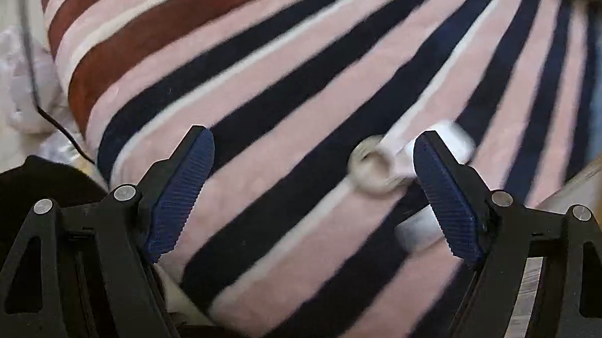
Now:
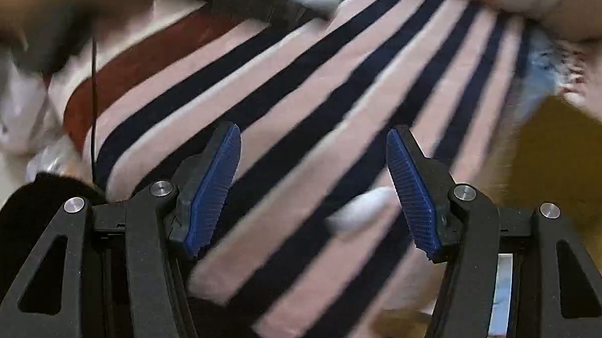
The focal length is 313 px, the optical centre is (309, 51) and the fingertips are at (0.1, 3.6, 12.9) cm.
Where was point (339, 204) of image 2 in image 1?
[415, 209]
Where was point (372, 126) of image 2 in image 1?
[451, 109]
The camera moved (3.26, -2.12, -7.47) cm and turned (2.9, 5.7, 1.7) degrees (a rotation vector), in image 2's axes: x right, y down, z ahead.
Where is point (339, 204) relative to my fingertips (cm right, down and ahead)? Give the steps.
In image 1: (415, 209)
Lens distortion: too large to triangulate
Depth ≈ 27.3 cm
Right of the camera ≈ 2.9 cm
Down from the camera ≈ 14.7 cm
Offset = (right, down, depth) − fingertips = (2.9, 14.7, 27.3) − (0.1, 3.6, 12.9) = (2.8, 11.1, 14.4) cm
Between the fingers? no
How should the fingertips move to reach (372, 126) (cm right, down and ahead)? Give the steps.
In image 1: (451, 109)
Lens distortion: too large to triangulate
Depth ≈ 34.8 cm
Right of the camera ≈ 7.3 cm
Down from the camera ≈ 8.7 cm
Offset = (right, down, depth) − fingertips = (7.3, 8.7, 34.8) − (0.1, 3.6, 12.9) = (7.2, 5.1, 21.9) cm
Between the fingers? no
